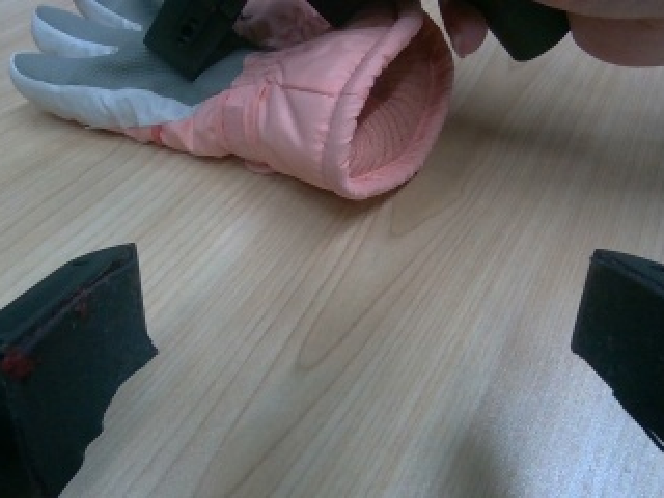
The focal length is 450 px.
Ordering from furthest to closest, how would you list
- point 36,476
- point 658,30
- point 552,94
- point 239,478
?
point 552,94
point 658,30
point 239,478
point 36,476

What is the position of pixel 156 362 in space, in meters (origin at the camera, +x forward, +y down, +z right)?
(0.132, 0.033, -0.052)

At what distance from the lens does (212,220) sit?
167 mm

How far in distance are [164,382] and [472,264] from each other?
103 millimetres

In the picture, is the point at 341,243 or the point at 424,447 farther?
the point at 341,243

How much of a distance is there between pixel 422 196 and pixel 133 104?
4.86 inches

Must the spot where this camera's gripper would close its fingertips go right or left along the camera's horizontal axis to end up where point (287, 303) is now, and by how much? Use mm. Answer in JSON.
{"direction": "left", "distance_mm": 20}

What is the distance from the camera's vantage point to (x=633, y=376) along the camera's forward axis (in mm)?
78

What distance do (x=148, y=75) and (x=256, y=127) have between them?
61 mm

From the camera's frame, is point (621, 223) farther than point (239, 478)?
Yes

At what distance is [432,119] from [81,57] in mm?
158

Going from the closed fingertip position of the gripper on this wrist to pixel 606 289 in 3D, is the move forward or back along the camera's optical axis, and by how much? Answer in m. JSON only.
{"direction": "back", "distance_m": 0.031}

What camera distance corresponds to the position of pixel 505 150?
0.616 feet

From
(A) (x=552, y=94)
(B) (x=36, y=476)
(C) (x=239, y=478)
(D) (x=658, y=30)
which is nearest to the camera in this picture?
(B) (x=36, y=476)

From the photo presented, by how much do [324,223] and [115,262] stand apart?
93 mm

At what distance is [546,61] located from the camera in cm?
23.2

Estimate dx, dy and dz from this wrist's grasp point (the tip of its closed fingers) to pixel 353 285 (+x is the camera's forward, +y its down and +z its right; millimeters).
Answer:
(34, 4, 1)

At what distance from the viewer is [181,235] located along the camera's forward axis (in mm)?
163

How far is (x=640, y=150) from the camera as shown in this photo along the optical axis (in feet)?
0.61

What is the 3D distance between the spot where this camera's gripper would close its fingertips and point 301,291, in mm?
37

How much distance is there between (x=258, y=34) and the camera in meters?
0.19

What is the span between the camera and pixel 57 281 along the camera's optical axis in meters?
0.07

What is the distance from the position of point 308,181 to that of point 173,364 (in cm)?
7.6

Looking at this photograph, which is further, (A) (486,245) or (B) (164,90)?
(B) (164,90)

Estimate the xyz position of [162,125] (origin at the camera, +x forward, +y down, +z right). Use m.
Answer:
(0.184, -0.051, -0.070)

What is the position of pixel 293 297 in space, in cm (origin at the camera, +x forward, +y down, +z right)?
(14.5, 1.6, -1.2)

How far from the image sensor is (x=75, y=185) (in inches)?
7.14
